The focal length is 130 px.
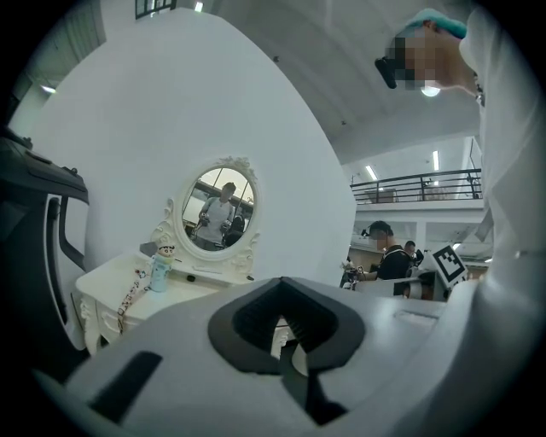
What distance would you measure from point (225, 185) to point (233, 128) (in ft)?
1.420

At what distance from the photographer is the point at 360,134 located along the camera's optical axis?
3.502m

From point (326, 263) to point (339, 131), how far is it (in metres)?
4.756

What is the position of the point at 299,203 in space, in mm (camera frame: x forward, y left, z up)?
(1123, -211, 126)

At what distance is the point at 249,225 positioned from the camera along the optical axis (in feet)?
2.953

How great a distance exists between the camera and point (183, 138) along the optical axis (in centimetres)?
64.0

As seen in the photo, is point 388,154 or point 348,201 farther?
point 388,154

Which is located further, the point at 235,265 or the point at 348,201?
the point at 348,201

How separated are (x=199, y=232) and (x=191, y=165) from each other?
0.423 metres

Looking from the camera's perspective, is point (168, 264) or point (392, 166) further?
point (392, 166)

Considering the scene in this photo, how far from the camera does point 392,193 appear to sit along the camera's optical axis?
277.7cm

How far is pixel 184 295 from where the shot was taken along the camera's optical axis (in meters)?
0.495

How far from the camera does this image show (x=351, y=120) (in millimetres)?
3314

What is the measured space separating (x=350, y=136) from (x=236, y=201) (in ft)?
16.340

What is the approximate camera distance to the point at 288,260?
1.058 meters

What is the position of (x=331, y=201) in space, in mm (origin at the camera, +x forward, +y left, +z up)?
(1400, -643, 193)

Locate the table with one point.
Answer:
(110, 286)

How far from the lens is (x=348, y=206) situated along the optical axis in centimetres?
164.0
